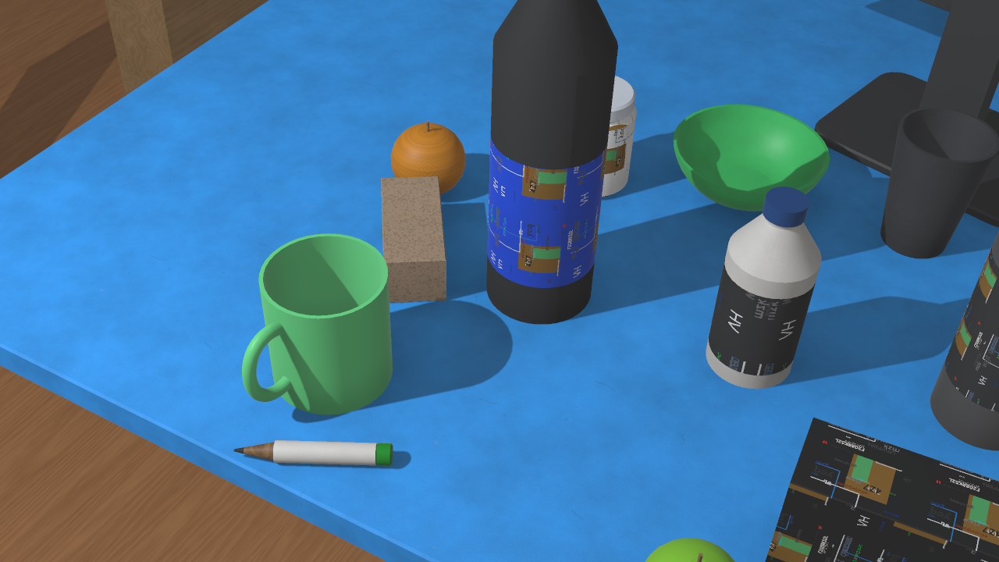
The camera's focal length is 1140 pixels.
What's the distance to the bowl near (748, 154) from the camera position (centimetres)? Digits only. 110
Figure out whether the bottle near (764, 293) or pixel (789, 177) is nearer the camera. bottle near (764, 293)
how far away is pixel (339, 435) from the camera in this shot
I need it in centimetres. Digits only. 83
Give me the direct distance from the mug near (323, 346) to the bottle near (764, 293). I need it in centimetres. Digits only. 31
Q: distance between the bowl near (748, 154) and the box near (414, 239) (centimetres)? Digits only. 36
